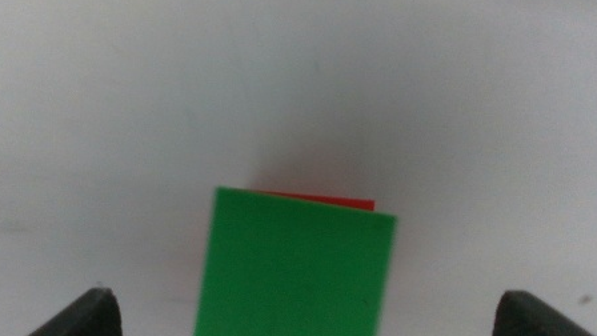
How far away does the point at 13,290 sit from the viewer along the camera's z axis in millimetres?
234

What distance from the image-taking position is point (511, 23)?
0.262 m

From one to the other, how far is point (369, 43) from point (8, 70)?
0.148 m

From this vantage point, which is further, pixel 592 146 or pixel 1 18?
pixel 592 146

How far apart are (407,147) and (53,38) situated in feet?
0.496

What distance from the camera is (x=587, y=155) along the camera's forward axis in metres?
0.262

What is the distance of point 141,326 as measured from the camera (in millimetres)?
238

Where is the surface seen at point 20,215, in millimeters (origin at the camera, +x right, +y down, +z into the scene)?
(-111, 19, 235)

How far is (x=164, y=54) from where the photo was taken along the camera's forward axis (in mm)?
245

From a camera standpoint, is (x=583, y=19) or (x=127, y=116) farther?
(x=583, y=19)

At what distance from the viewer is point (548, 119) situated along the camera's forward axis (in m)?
0.262

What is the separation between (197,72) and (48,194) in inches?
3.06

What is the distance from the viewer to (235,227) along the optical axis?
0.157 m

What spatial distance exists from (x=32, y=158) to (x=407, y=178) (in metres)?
0.153

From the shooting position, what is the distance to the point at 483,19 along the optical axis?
0.261 m

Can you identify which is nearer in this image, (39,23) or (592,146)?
(39,23)

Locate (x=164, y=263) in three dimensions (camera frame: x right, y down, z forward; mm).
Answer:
(-54, 39, 240)

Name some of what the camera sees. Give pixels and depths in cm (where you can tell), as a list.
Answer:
- green cube (293, 288): 15.7 cm
- red cube (313, 198)
